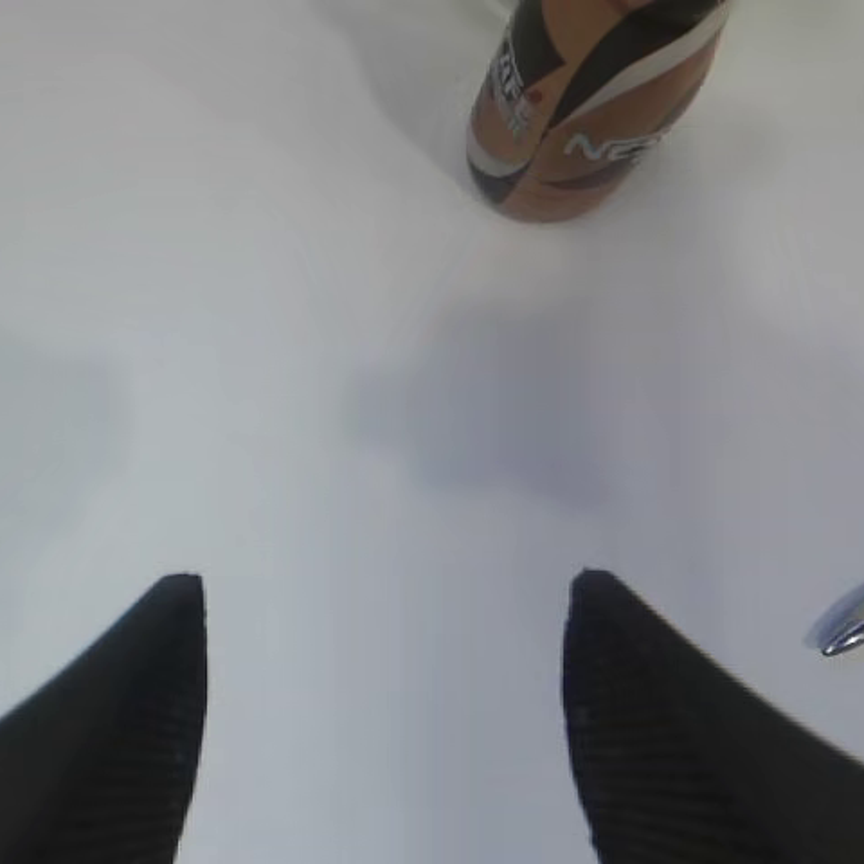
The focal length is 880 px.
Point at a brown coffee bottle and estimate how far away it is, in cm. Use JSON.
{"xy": [591, 80], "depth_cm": 23.7}
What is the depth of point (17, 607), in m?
0.281
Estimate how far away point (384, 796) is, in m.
0.282
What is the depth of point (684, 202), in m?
0.333
